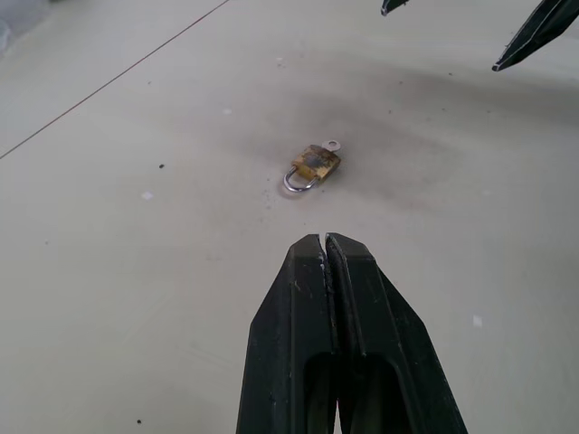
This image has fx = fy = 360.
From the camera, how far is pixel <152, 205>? 20.5 centimeters
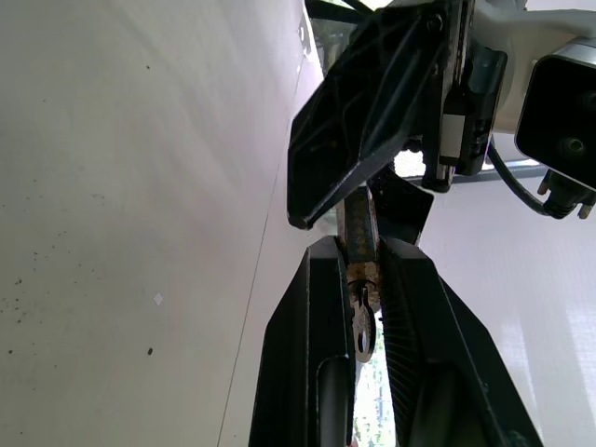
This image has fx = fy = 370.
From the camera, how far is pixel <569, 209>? 16.1 centimeters
